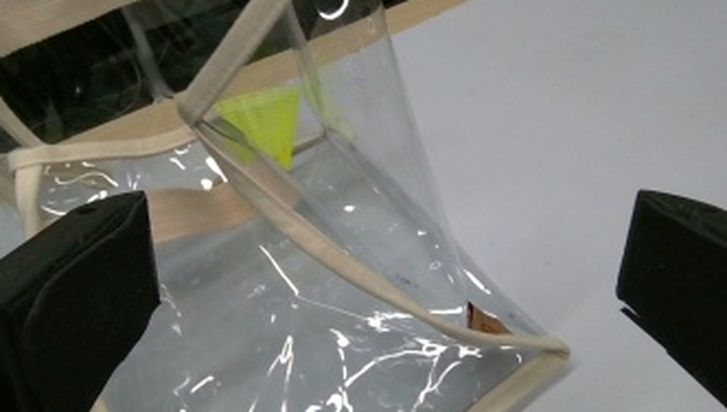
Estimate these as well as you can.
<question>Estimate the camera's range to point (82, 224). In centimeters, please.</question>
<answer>7.5</answer>
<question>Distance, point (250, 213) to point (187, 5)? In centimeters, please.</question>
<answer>14.1</answer>
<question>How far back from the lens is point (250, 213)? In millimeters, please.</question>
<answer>259</answer>
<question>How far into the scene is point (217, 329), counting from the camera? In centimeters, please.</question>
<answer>26.8</answer>
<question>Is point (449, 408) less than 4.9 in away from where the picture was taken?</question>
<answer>Nope</answer>
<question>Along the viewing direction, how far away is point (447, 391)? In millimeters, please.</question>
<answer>233</answer>
